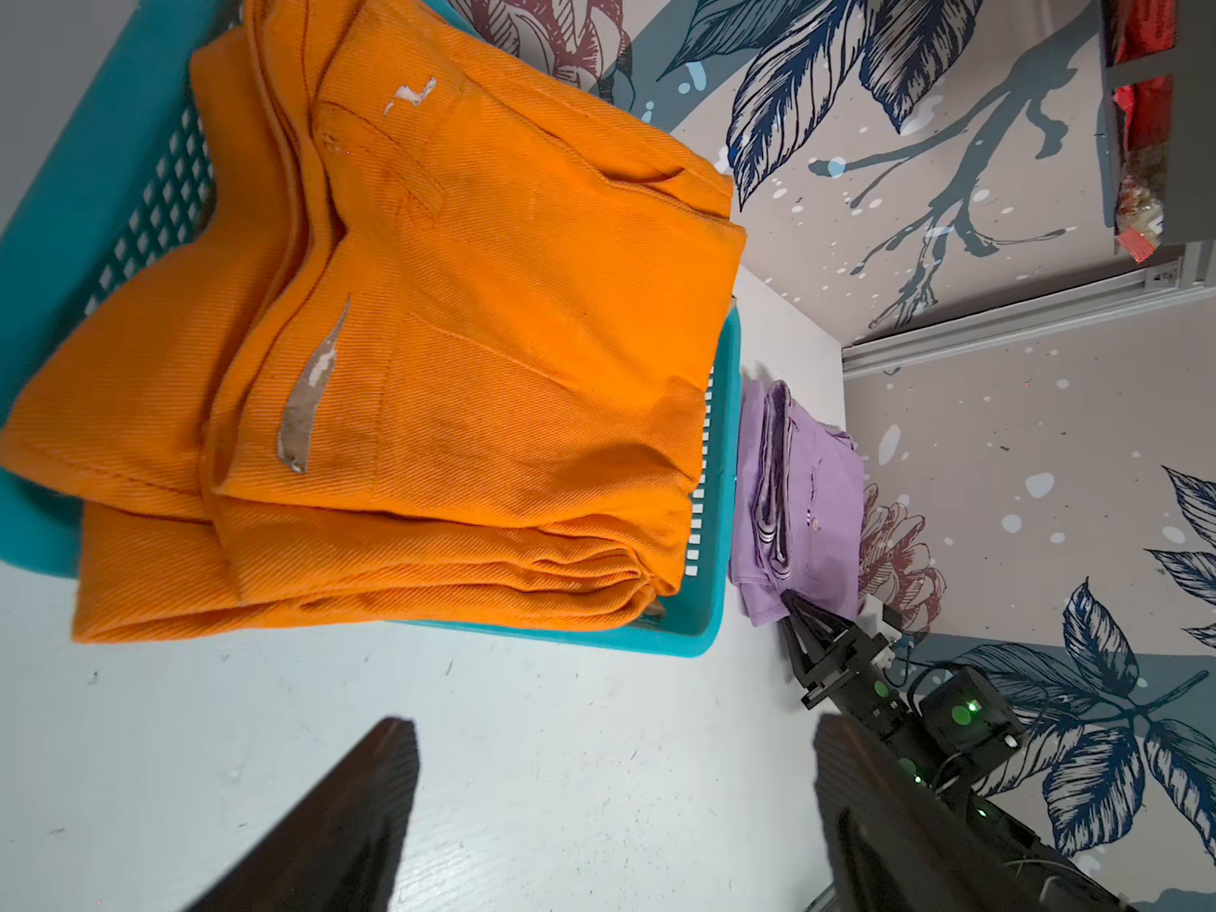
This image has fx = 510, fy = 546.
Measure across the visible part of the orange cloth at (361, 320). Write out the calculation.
Real size ≈ 29.0 cm
Edges: (87, 320), (723, 320)
Size in pixels = 723 - 87 = 636 px
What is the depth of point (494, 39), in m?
0.391
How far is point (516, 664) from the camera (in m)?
0.351
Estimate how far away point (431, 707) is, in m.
0.306
